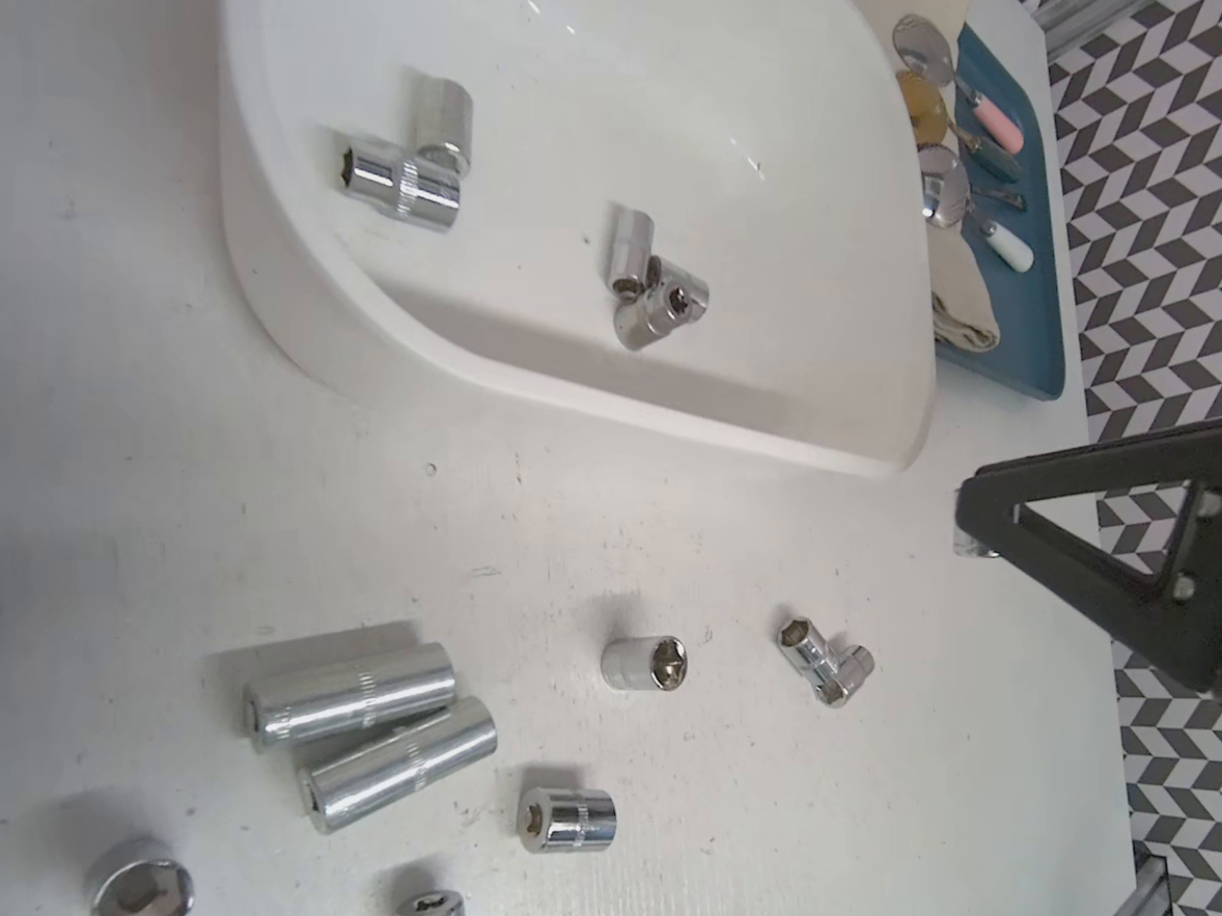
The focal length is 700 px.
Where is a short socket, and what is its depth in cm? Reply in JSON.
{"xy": [563, 819], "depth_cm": 20.7}
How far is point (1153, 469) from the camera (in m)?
0.184
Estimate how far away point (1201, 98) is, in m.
0.604
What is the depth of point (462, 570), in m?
0.212
